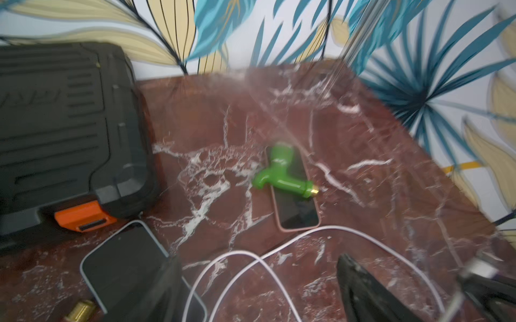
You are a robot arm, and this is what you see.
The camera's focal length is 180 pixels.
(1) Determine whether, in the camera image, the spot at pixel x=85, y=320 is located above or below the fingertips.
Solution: Below
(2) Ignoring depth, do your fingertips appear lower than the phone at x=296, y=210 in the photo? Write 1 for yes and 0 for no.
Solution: 1
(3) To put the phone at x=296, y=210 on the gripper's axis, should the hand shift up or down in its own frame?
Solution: Down
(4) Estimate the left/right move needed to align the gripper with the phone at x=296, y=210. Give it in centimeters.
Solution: 6.4 centimeters right
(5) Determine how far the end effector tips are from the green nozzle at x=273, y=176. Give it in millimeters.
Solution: Around 205 millimeters
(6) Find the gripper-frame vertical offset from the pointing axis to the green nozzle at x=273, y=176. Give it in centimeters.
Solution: 6.9 centimeters down
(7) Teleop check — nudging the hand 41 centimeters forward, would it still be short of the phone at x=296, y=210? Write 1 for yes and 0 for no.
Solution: 0
